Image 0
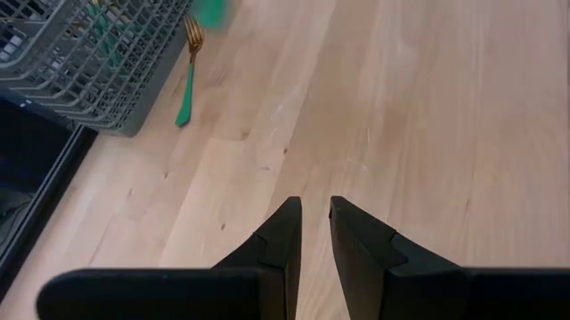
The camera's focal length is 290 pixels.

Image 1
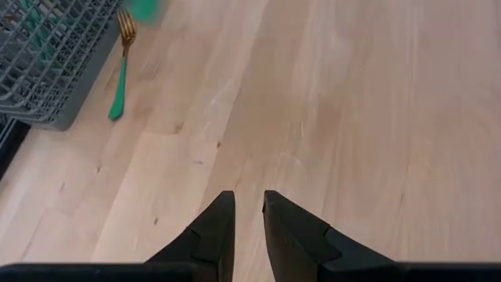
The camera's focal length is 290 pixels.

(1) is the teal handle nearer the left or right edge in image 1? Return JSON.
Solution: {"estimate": "left"}
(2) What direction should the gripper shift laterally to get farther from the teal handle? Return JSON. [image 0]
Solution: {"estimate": "right"}
